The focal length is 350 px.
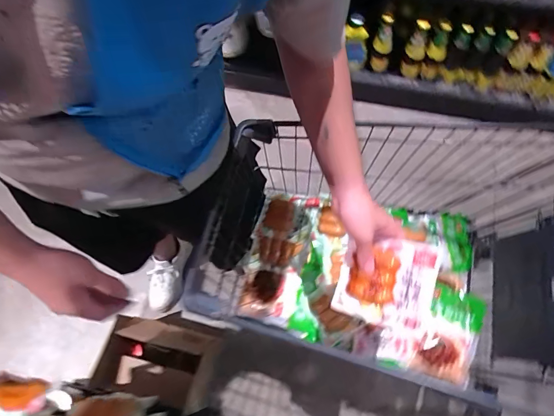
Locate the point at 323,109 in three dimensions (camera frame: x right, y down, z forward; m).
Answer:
(0.066, -0.135, 0.484)

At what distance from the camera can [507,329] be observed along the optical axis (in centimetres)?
65.8

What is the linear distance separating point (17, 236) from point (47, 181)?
88 millimetres

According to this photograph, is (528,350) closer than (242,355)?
Yes

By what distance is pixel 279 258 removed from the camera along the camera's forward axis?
0.844 m

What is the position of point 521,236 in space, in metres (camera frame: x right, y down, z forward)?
(0.514, 0.059, 0.700)

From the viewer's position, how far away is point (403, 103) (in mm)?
1477

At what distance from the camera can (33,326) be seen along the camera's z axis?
1.391 metres

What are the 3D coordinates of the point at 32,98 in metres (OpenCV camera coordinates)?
(-0.182, -0.082, 0.285)

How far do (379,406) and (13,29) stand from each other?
126.8 cm

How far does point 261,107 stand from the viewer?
5.464 feet

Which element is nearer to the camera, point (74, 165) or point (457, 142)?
point (74, 165)

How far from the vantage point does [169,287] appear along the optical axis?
1289 mm

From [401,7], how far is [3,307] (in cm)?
184.9

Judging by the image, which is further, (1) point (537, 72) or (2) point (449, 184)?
(1) point (537, 72)

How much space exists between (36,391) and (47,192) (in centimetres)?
34.4

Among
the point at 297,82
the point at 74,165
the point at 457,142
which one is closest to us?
the point at 74,165

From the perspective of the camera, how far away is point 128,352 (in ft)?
3.782

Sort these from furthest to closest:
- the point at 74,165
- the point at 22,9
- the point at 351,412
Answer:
the point at 351,412 → the point at 74,165 → the point at 22,9

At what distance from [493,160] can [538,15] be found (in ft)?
2.828

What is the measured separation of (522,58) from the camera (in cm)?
118.4

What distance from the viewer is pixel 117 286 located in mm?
499

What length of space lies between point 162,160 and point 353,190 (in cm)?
25.3
